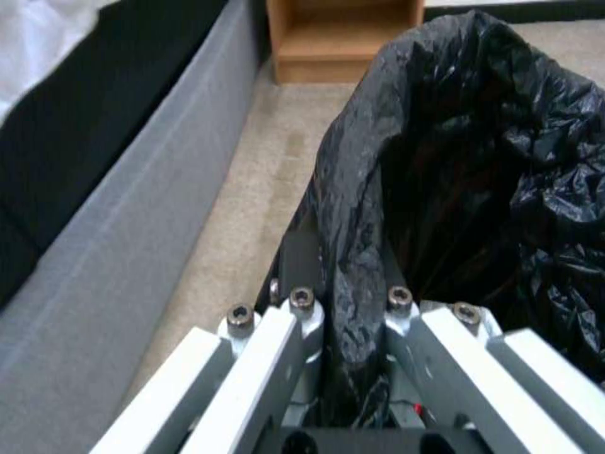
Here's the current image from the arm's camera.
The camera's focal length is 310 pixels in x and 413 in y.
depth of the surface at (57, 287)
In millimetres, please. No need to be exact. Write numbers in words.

three hundred thirty-four millimetres

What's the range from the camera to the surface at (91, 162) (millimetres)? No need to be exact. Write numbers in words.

four hundred two millimetres

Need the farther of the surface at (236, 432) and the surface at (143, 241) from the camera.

the surface at (143, 241)

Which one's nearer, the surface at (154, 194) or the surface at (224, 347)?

the surface at (224, 347)

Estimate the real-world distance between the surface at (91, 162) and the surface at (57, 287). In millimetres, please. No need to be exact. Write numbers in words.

one hundred thirty-three millimetres

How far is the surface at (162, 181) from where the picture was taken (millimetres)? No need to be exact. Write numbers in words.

four hundred eighty-five millimetres

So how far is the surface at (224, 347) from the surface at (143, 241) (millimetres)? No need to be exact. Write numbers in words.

four hundred twenty-six millimetres

